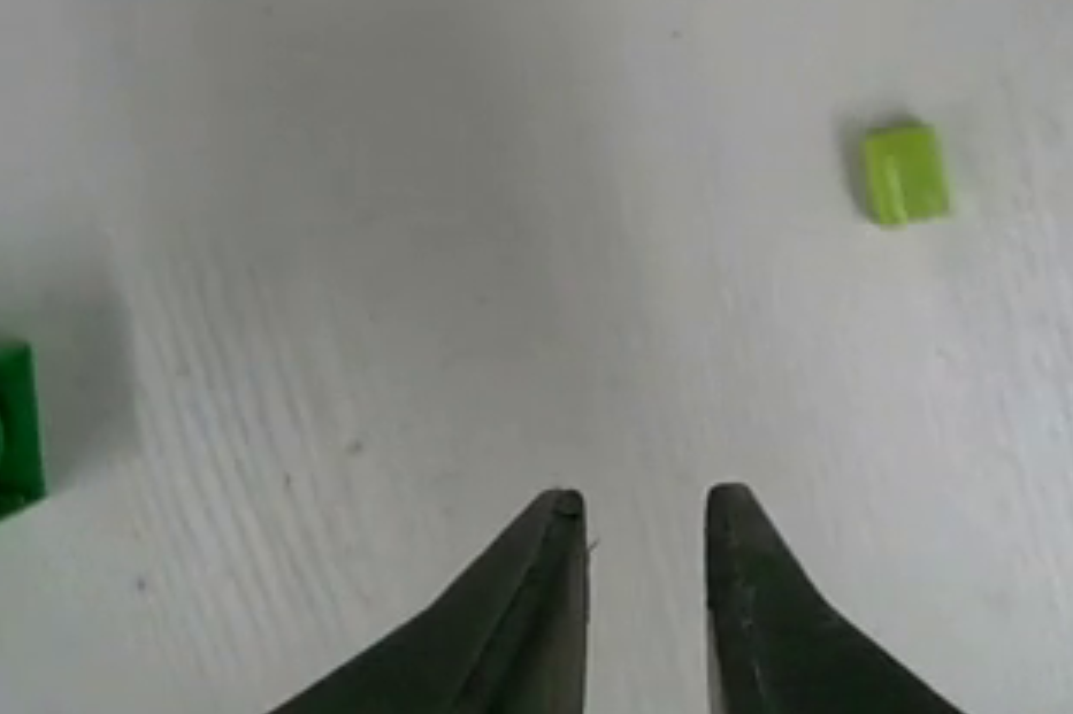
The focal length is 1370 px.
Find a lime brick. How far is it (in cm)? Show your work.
Position in the image: (895, 163)
Edges: (894, 127), (912, 222)
Size in the image = sqrt((912 - 894)**2 + (222 - 127)**2) = 97 px
True size ~ 1.7 cm
Depth = focal length * true size / size in the image = 1370 * 1.7 / 97 = 24.0 cm
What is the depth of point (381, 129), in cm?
25.4
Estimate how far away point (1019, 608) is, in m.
0.260
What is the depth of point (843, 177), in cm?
25.0
